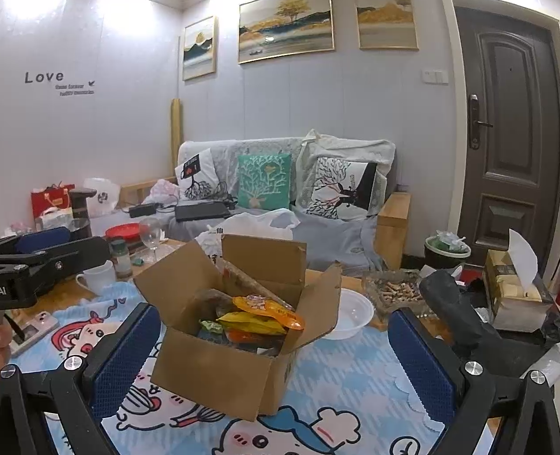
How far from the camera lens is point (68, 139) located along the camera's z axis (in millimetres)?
1441

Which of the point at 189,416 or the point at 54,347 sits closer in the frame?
the point at 189,416

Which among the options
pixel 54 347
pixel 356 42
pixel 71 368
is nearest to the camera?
pixel 71 368

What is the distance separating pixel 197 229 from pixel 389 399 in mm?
1358

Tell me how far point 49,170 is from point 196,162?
3.922 ft

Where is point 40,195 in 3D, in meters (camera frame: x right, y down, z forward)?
(-1.559, -0.215, 1.246)

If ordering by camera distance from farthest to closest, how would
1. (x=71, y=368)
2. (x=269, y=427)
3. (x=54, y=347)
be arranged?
(x=54, y=347) → (x=269, y=427) → (x=71, y=368)

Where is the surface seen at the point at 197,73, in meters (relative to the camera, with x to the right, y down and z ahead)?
(-0.734, -1.396, 2.099)

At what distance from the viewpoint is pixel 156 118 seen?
212.5cm

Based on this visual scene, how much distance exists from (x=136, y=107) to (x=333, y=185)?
1.755m

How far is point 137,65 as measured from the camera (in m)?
1.803

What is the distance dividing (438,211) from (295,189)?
0.961 metres

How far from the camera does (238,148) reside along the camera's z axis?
6.415 feet

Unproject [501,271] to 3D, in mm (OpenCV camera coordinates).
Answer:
(359, 70, 326)

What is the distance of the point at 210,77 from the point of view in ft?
6.779

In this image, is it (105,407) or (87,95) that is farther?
(87,95)

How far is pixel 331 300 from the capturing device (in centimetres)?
27.0

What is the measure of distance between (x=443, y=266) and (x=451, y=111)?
0.954 meters

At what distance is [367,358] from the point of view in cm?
38.3

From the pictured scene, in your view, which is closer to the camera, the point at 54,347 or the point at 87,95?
the point at 54,347

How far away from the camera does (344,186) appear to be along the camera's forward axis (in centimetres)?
154.6

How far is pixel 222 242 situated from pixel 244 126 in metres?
1.833

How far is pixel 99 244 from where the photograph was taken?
14.6 cm
